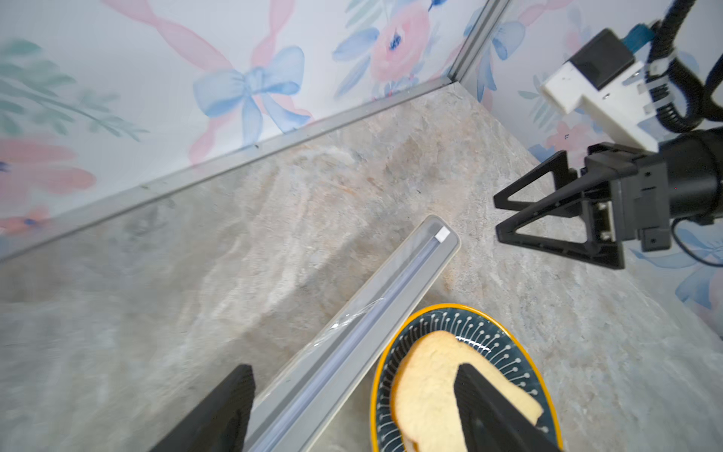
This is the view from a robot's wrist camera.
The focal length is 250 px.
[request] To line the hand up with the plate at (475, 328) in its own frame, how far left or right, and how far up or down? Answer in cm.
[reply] right 14.2 and down 14.6
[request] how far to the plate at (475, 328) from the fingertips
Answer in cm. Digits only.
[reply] 25.7
